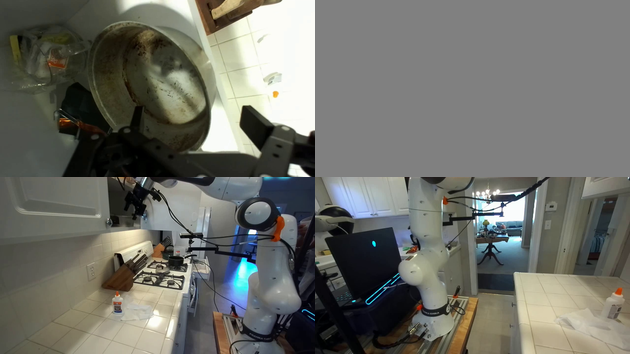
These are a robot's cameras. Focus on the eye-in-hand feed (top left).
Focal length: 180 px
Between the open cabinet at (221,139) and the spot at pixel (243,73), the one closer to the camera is the open cabinet at (221,139).
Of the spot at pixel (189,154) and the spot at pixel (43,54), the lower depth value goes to the spot at pixel (189,154).
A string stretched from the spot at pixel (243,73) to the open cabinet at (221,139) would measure forty-nine centimetres.
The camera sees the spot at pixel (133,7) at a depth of twenty-one centimetres.
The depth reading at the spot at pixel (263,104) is sixty-six centimetres.
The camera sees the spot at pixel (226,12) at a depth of thirty-six centimetres.
